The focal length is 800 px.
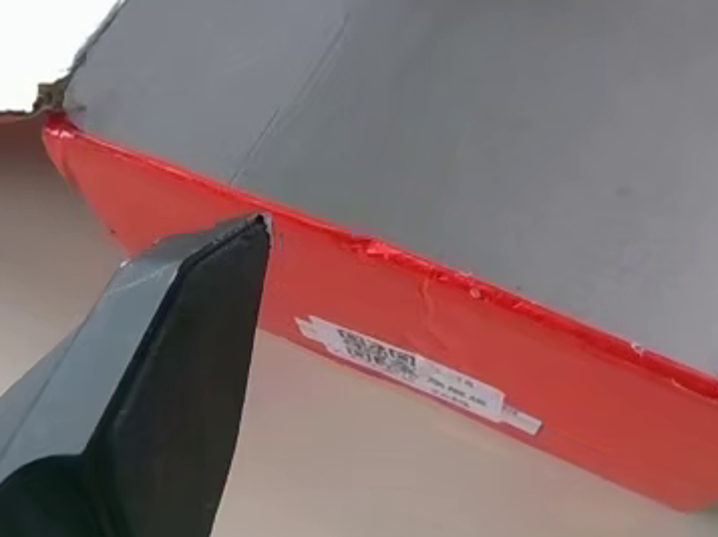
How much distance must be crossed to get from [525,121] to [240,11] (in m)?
0.088

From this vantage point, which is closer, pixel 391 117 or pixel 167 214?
pixel 167 214

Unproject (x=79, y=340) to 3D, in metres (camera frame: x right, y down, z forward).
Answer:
(-0.024, 0.006, 0.073)

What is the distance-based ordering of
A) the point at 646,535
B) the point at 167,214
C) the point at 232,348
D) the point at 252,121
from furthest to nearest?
the point at 252,121, the point at 646,535, the point at 167,214, the point at 232,348

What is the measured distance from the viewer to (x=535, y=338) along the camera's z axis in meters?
0.125

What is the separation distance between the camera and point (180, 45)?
168 mm

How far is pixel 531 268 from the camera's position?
207 millimetres

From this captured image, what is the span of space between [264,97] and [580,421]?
11.9 cm

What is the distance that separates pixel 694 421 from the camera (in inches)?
4.82

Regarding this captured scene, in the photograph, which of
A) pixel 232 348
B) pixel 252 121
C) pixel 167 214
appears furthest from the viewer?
pixel 252 121

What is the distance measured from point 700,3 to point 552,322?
0.557ft

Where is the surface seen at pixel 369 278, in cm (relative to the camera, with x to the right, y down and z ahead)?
(0.2, 0.2, 13.8)

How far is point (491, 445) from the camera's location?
19.2cm

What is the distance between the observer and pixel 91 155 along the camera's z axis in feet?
0.481

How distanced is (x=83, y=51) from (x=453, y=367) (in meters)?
0.090

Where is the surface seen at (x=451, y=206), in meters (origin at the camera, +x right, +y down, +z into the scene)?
(0.026, -0.017, 0.217)

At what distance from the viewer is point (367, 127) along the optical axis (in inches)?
9.04

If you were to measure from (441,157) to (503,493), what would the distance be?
3.63 inches

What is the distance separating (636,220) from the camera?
21.0 cm

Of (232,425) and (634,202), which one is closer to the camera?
(232,425)

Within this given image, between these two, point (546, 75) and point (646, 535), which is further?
point (546, 75)

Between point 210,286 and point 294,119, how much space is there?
0.509 feet

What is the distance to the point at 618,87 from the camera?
227 mm
